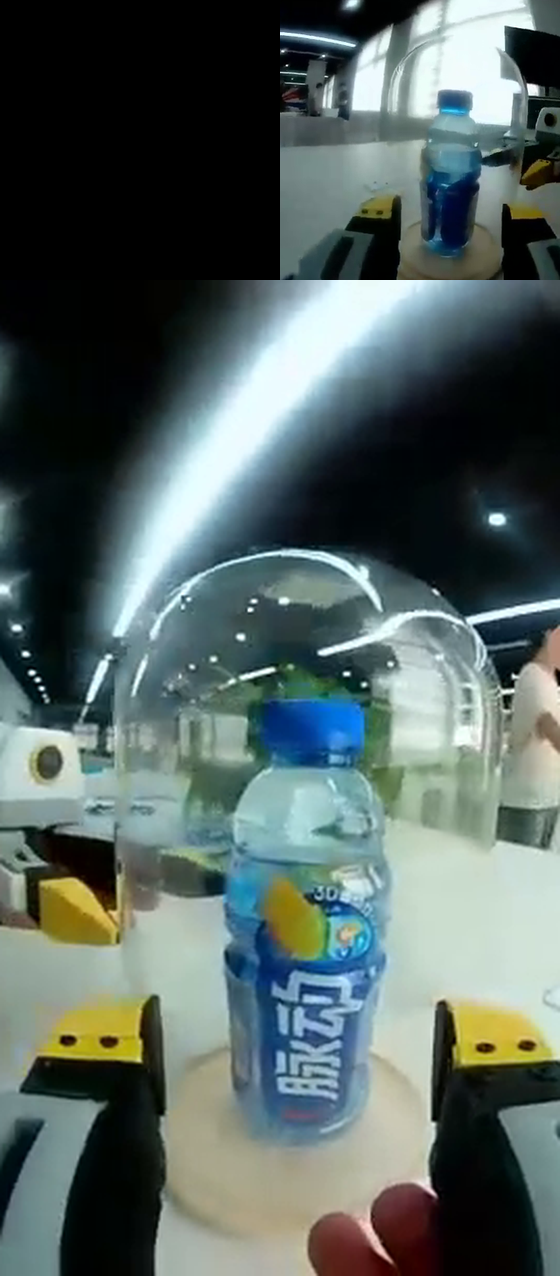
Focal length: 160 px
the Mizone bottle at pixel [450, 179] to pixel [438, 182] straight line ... 13 mm
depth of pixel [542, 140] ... 230 mm
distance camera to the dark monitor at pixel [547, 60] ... 696 mm
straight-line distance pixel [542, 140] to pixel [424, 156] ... 223 mm
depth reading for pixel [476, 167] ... 160 mm
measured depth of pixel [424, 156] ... 169 mm
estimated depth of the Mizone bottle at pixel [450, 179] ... 156 mm
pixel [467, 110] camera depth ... 162 mm
